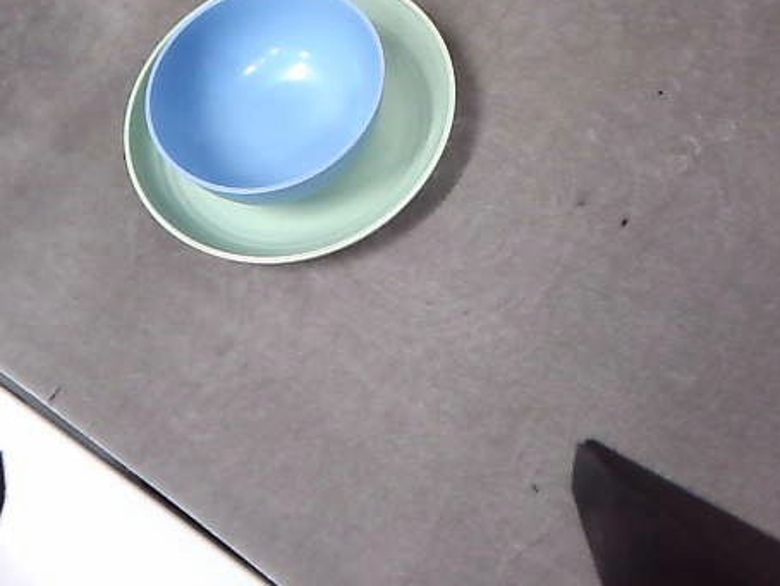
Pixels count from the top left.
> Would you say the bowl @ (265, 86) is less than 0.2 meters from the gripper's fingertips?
No.
